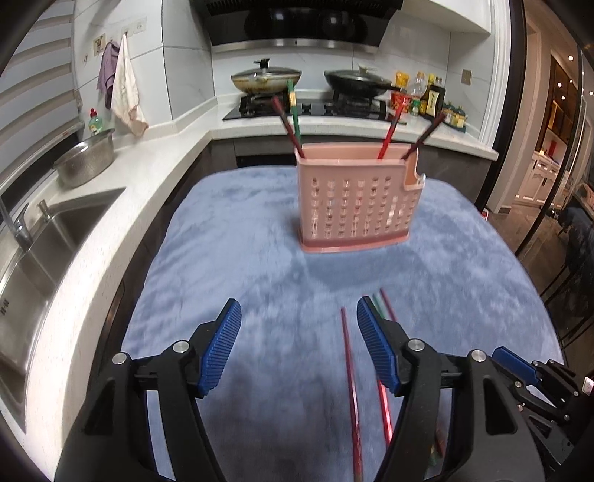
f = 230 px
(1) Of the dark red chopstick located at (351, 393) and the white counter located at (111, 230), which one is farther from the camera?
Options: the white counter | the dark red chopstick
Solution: the white counter
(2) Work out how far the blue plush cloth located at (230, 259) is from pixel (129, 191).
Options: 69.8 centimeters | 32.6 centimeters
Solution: 32.6 centimeters
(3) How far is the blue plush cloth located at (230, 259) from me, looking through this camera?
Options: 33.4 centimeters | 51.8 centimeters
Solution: 33.4 centimeters
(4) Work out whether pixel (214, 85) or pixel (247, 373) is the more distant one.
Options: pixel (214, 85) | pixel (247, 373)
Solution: pixel (214, 85)
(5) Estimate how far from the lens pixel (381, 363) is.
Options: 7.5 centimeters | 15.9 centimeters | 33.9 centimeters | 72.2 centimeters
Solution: 7.5 centimeters
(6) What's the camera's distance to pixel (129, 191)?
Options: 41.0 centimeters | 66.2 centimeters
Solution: 41.0 centimeters
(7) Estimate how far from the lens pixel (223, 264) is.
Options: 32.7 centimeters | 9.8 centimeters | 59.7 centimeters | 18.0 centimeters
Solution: 32.7 centimeters
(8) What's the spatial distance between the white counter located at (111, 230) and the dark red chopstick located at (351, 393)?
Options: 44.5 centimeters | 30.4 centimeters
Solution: 44.5 centimeters
